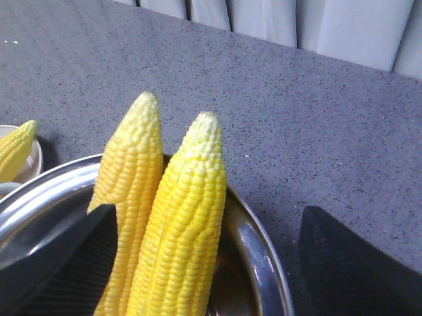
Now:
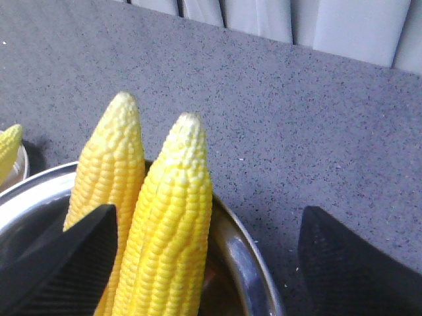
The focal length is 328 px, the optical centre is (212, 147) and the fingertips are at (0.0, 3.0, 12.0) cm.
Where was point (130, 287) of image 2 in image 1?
[150, 267]
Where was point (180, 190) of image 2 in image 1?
[198, 179]
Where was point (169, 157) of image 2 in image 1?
[188, 150]
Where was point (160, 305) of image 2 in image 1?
[177, 284]
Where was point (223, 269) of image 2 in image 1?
[233, 253]
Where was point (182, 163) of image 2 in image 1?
[201, 156]
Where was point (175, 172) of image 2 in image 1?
[194, 164]
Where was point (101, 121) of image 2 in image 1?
[125, 117]
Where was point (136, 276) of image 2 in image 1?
[155, 256]
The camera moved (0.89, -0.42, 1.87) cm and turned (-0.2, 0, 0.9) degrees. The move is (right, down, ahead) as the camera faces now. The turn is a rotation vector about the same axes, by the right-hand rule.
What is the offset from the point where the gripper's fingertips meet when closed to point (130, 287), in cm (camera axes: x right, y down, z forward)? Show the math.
Match in image 1: (150, 267)
Lens distortion: small
With the camera's turn undone = (150, 267) rotated by (0.2, 0, -0.9) degrees = (152, 267)
Shift in x = 152 - 130 = 22 px
Pixels from centre = 152 - 212 = -60 px
Depth = (focal length * move right - pixels from centre * move ahead) / shift = (328 * 0.89 - (-60) * 1.87) / 22 = (291.92 - (-112.2)) / 22 = 404.12 / 22 = 18.4 cm
Right of the camera = (x - centre x) * depth / focal length = (130 - 212) * 18.4 / 328 = -4.6 cm
Down from the camera = (y - centre y) * depth / focal length = (287 - 147) * 18.4 / 328 = 7.9 cm
Offset = (right, down, depth) - fingertips = (-4.6, 7.9, 18.4) - (0.0, 3.0, 12.0) = (-4.6, 4.9, 6.4) cm
If I closed now, would that point be between the fingertips? no
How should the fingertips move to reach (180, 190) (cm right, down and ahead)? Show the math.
Match in image 1: (198, 179)
Lens distortion: small
With the camera's turn undone = (198, 179) rotated by (0.2, 0, -0.9) degrees = (198, 178)
Shift in x = 198 - 180 = 18 px
Pixels from centre = 198 - 212 = -14 px
Depth = (focal length * move right - pixels from centre * move ahead) / shift = (328 * 0.89 - (-14) * 1.87) / 18 = (291.92 - (-26.18)) / 18 = 318.1 / 18 = 17.7 cm
Right of the camera = (x - centre x) * depth / focal length = (180 - 212) * 17.7 / 328 = -1.7 cm
Down from the camera = (y - centre y) * depth / focal length = (190 - 147) * 17.7 / 328 = 2.3 cm
Offset = (right, down, depth) - fingertips = (-1.7, 2.3, 17.7) - (0.0, 3.0, 12.0) = (-1.7, -0.7, 5.7) cm
If I closed now, would that point be between the fingertips? no
